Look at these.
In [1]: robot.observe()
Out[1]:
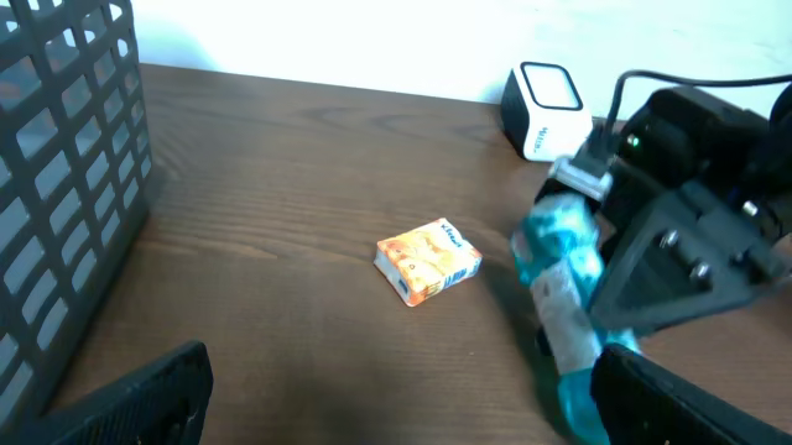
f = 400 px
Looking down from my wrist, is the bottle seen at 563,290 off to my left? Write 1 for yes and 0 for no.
0
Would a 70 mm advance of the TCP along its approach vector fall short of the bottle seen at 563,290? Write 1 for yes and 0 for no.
1
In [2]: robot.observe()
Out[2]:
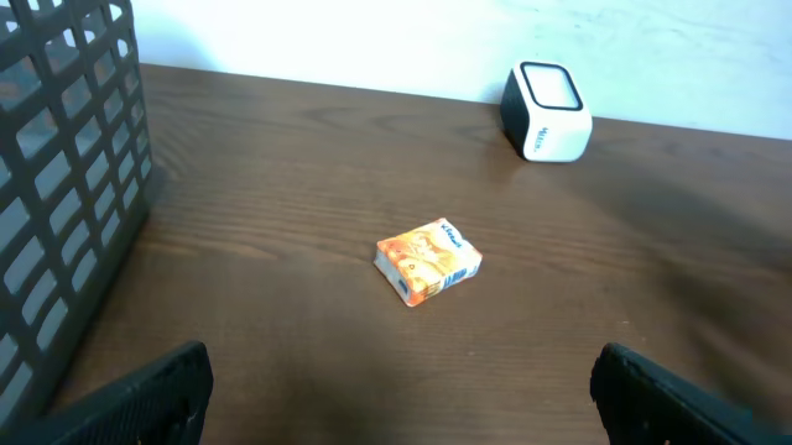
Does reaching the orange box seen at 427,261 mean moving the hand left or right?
right
